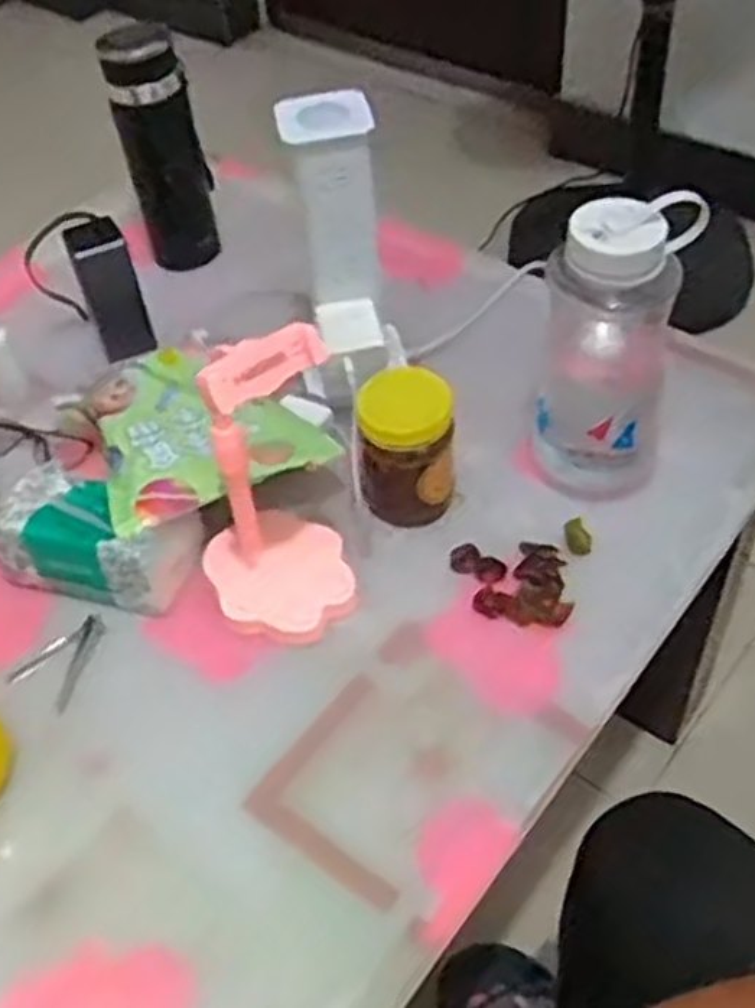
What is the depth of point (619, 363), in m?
0.758
